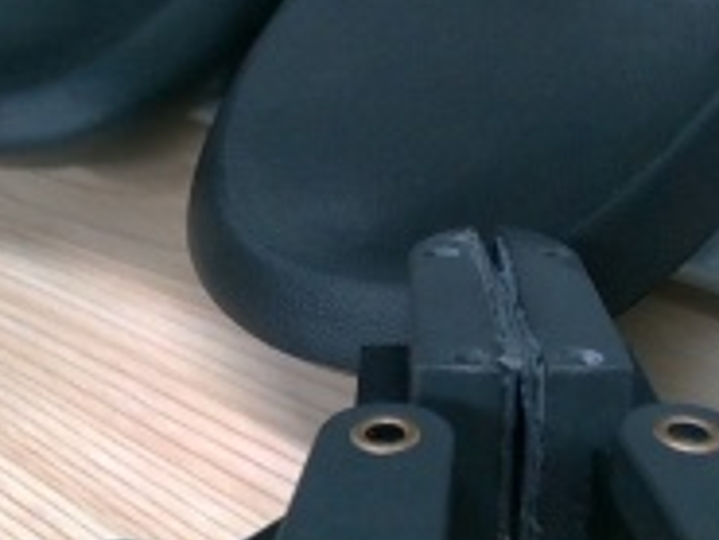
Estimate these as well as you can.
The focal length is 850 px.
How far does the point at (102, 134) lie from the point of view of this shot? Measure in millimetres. 167 mm
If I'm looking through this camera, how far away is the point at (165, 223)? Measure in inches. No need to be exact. 7 in
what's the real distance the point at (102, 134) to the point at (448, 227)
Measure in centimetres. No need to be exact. 9 cm
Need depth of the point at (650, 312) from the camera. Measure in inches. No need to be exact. 6 in
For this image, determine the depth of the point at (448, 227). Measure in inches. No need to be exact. 4 in
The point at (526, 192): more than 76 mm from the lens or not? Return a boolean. True
